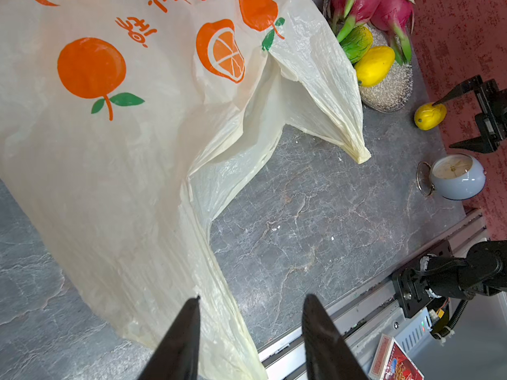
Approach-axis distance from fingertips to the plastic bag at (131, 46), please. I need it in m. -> 0.140 meters.
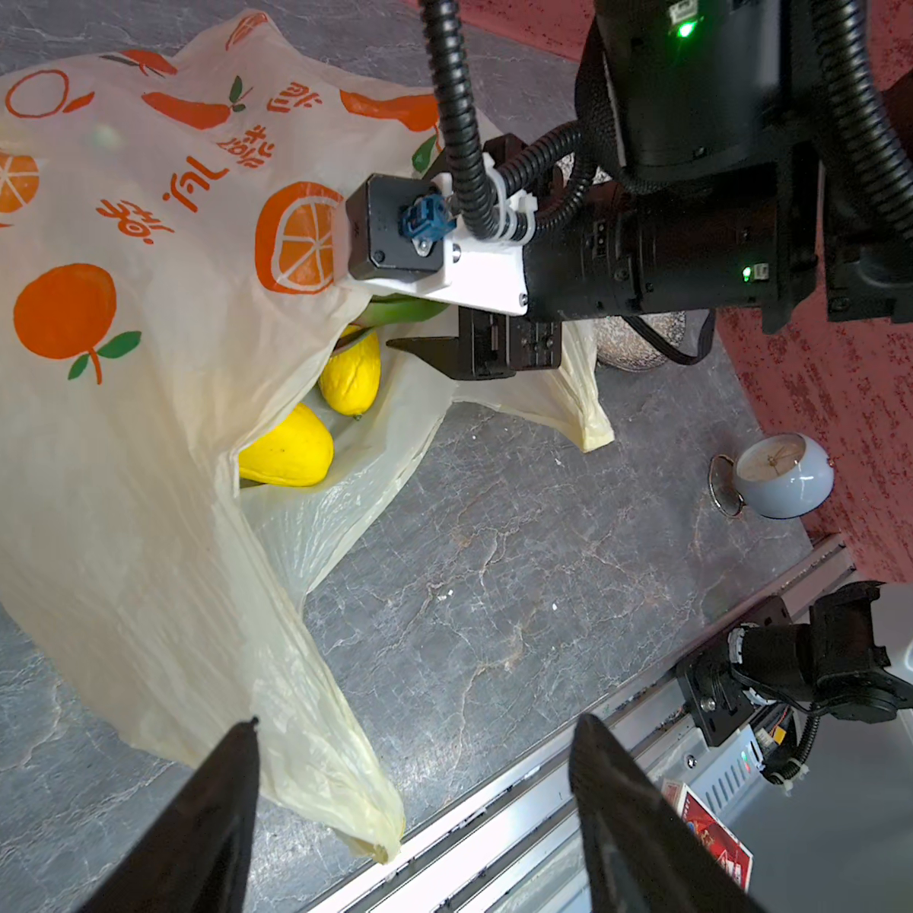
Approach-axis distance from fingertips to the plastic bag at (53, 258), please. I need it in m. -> 0.146 meters.
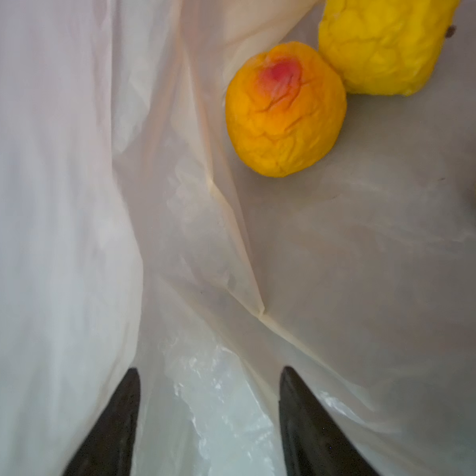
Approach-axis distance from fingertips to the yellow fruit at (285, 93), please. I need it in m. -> 0.087 meters.
